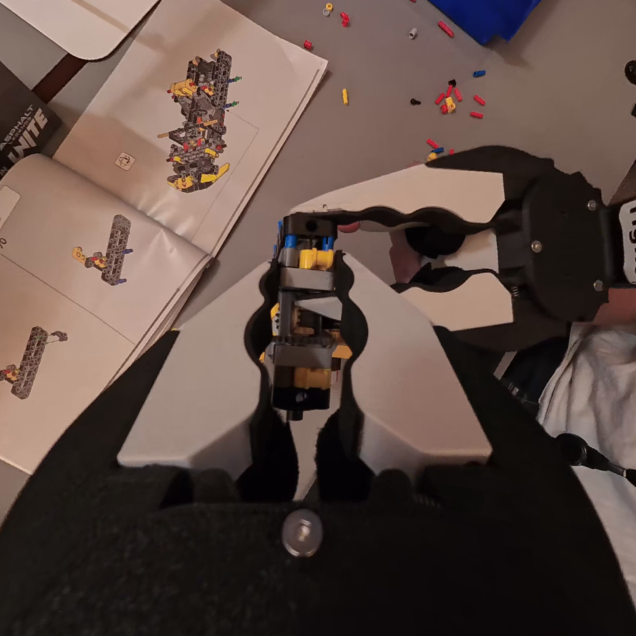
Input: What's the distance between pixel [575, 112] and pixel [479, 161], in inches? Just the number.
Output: 16.8
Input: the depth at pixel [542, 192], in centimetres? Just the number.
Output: 16.5
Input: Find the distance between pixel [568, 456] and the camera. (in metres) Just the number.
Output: 0.351
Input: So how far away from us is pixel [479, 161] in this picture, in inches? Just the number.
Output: 6.2
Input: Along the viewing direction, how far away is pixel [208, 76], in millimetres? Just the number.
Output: 361
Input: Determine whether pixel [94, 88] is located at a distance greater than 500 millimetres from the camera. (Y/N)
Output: N.
